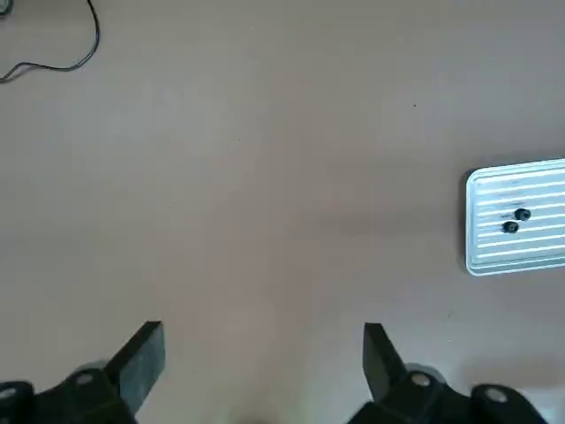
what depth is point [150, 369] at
Roughly 5.0 inches
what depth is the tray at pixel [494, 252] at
Roughly 24.7 inches
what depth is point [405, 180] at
Roughly 23.6 inches
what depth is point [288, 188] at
Roughly 23.5 inches
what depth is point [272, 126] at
Roughly 22.6 inches
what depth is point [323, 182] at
Roughly 23.5 inches
